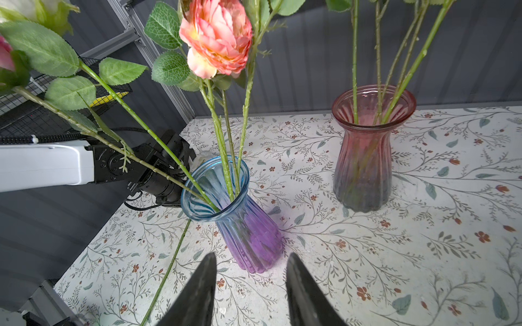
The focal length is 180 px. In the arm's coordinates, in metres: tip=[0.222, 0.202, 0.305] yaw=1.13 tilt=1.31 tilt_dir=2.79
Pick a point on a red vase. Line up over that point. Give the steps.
Red vase: at (363, 170)
Where the gripper would land: below the image
Gap right in the image ≈ 0.141 m
Gap up in the image ≈ 0.172 m
Image right, in the arm's axes = (cos(yaw), sin(yaw)) = (cos(1.13), sin(1.13)) = (0.427, 0.904)
Image up, in the arm's axes = (-sin(yaw), cos(yaw)) = (-0.904, 0.427)
Move = gap right × image right + gap up × image up = 0.141 × (0.427, 0.904) + 0.172 × (-0.904, 0.427) = (-0.095, 0.201) m
New position = tip + move = (0.222, 0.202) + (-0.095, 0.201) = (0.127, 0.403) m
Length of the move = √((-0.095)² + 0.201²) = 0.222 m
Lined up to begin with (within 0.02 m)? 0.222 ≥ 0.02, so no
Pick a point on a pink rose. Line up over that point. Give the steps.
Pink rose: at (216, 26)
Where the gripper would land: below the image
Gap right in the image ≈ -0.001 m
Gap up in the image ≈ 0.148 m
Image right, in the arm's axes = (cos(yaw), sin(yaw)) = (cos(1.13), sin(1.13)) = (0.427, 0.904)
Image up, in the arm's axes = (-sin(yaw), cos(yaw)) = (-0.904, 0.427)
Move = gap right × image right + gap up × image up = -0.001 × (0.427, 0.904) + 0.148 × (-0.904, 0.427) = (-0.134, 0.062) m
New position = tip + move = (0.222, 0.202) + (-0.134, 0.062) = (0.088, 0.264) m
Length of the move = √((-0.134)² + 0.062²) = 0.148 m
Lined up to begin with (within 0.02 m)? 0.148 ≥ 0.02, so no
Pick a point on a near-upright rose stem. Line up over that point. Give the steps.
Near-upright rose stem: at (84, 67)
Where the gripper would land: below the image
Gap right in the image ≈ -0.159 m
Gap up in the image ≈ 0.178 m
Image right, in the arm's axes = (cos(yaw), sin(yaw)) = (cos(1.13), sin(1.13)) = (0.427, 0.904)
Image up, in the arm's axes = (-sin(yaw), cos(yaw)) = (-0.904, 0.427)
Move = gap right × image right + gap up × image up = -0.159 × (0.427, 0.904) + 0.178 × (-0.904, 0.427) = (-0.229, -0.068) m
New position = tip + move = (0.222, 0.202) + (-0.229, -0.068) = (-0.007, 0.134) m
Length of the move = √((-0.229)² + (-0.068)²) = 0.239 m
Lined up to begin with (within 0.02 m)? 0.239 ≥ 0.02, so no
